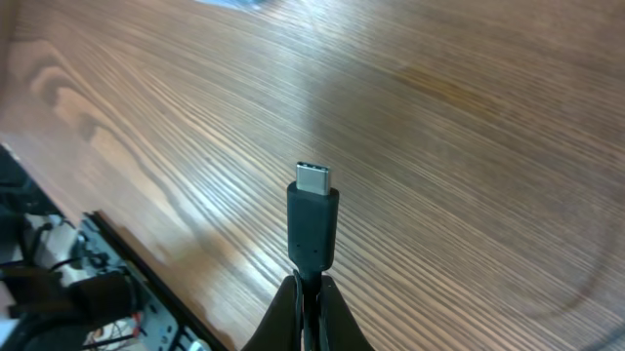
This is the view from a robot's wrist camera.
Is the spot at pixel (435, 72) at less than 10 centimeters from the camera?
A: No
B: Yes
A: No

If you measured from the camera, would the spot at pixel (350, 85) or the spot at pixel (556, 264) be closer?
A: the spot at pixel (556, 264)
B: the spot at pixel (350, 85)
A: the spot at pixel (556, 264)

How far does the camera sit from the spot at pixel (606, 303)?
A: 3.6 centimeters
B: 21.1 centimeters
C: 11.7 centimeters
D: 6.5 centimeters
B: 21.1 centimeters

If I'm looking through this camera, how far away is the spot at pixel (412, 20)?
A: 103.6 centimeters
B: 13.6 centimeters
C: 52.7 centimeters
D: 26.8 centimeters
D: 26.8 centimeters

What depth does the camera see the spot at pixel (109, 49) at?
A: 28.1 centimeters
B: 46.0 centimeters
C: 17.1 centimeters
B: 46.0 centimeters

